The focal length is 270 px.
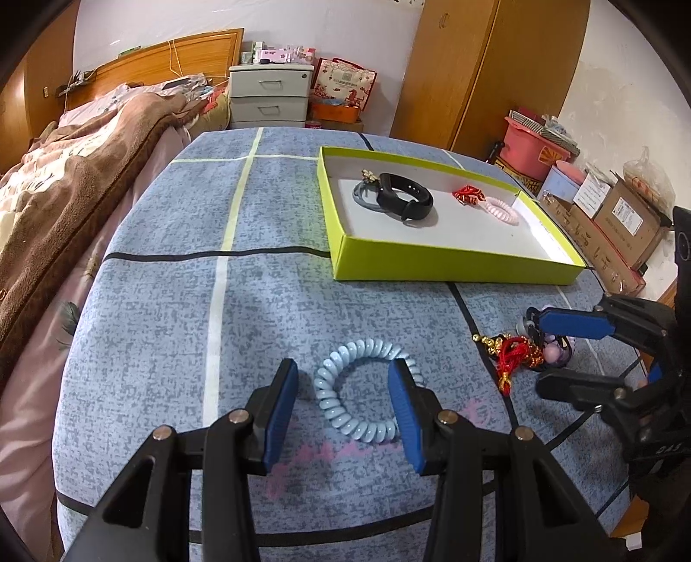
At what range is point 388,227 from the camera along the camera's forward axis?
0.676 ft

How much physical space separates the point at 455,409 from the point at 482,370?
0.110 feet

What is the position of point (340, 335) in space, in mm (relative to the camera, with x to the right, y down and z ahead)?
(-1, 20, 139)

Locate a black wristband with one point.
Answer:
[404,200]

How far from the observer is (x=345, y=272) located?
0.157 m

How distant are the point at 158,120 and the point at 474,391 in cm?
81.5

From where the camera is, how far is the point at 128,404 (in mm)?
89

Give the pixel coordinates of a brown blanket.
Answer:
(64, 182)

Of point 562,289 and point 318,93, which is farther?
point 318,93

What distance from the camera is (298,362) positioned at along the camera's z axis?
0.413 ft

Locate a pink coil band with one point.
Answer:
(501,212)

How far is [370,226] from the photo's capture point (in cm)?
20.3

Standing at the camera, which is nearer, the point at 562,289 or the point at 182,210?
the point at 182,210

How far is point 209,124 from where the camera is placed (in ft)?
2.675

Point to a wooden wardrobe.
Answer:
[488,73]

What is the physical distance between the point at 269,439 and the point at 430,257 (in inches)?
5.16

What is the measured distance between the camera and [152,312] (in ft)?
0.396

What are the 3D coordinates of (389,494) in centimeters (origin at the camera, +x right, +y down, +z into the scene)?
(2.1, 8.5, 9.0)

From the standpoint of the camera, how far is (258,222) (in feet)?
0.608

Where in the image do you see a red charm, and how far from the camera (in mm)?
(468,194), 260 mm

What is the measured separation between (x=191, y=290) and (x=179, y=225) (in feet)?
0.233

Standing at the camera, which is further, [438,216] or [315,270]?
[438,216]

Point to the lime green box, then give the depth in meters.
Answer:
(454, 263), 0.163 meters
